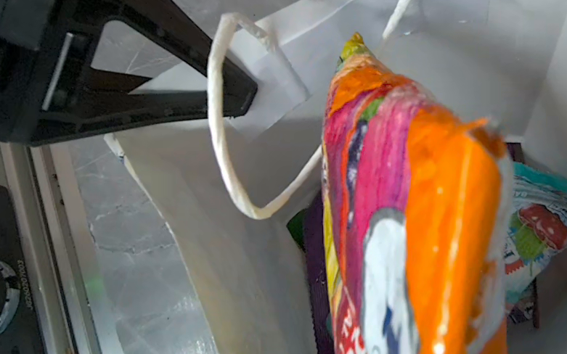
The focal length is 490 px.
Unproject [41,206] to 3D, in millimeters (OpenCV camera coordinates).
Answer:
(-215, 22, 542)

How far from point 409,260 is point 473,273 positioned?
0.011 meters

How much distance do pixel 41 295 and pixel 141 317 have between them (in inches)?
3.68

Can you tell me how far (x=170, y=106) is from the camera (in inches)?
8.31

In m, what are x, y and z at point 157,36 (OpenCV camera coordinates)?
(-0.043, -0.048, 0.191)

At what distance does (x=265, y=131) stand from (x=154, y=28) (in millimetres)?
77

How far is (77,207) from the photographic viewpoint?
1.727ft

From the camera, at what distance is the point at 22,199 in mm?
545

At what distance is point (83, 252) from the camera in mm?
512

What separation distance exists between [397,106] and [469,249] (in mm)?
32

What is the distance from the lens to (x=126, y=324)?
478 mm

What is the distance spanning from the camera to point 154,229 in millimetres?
496

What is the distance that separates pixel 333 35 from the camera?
0.212 m

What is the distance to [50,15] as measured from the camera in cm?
15.6

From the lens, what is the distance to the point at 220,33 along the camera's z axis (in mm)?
190

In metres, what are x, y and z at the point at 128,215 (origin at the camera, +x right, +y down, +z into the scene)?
(-0.133, 0.030, 0.508)

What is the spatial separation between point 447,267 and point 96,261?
1.552ft
